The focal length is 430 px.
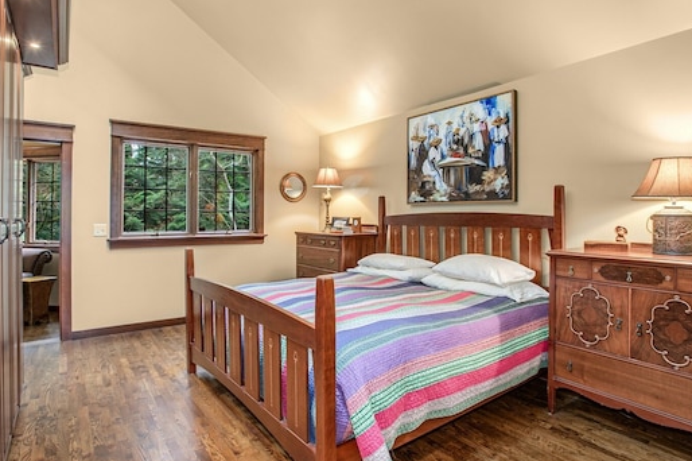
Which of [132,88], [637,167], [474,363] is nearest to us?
[474,363]

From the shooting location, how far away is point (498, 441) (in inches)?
91.5

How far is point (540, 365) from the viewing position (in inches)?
110

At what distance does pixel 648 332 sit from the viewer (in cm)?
223

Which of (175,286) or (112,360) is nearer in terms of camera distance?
(112,360)

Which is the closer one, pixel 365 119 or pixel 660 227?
pixel 660 227

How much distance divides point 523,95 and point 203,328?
295 cm

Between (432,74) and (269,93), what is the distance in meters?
2.23

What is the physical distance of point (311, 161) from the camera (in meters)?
5.63

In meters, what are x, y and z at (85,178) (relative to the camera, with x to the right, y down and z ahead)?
(-2.53, -0.50, 4.13)

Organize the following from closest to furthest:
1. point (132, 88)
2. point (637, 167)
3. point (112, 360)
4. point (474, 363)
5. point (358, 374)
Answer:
point (358, 374)
point (474, 363)
point (637, 167)
point (112, 360)
point (132, 88)

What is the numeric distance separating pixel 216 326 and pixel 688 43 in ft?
10.8

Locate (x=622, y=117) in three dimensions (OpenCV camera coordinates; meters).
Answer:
(1.78, -0.72, 2.83)

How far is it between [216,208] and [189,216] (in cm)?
33

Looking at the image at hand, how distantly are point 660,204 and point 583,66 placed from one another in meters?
1.05

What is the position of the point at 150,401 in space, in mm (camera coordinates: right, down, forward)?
(-1265, 1099, 2763)

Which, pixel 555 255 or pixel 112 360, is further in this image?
pixel 112 360

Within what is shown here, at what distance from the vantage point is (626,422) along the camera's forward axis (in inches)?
101

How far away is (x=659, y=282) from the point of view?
2190 mm

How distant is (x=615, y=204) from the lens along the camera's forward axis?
2876 mm

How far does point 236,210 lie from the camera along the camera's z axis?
202 inches

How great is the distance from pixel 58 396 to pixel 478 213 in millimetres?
3373

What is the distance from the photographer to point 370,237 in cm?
472
